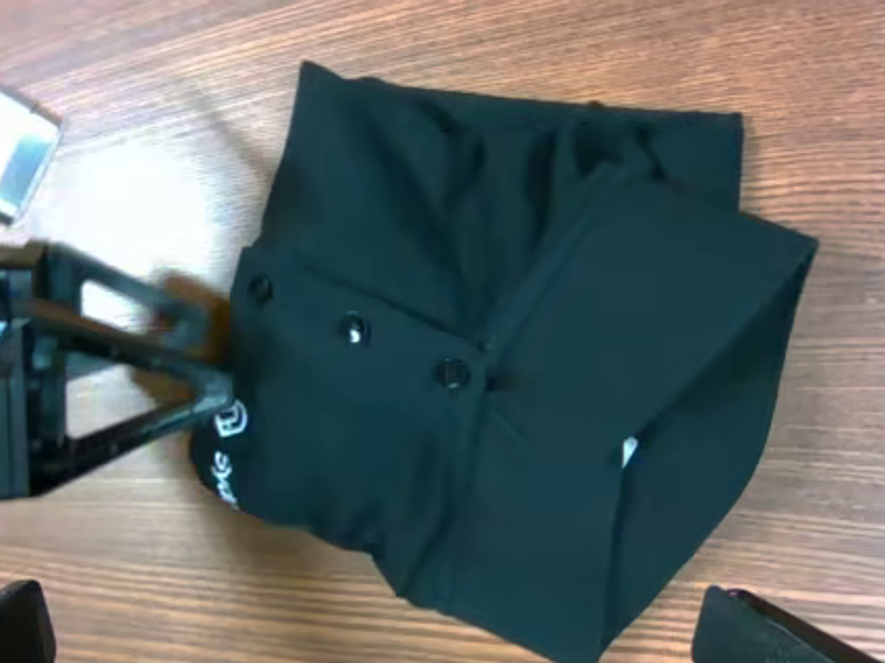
the black cloth at (512,297) width, estimated - 21.8 cm
measured depth of the black cloth at (512,297) - 25.6 cm
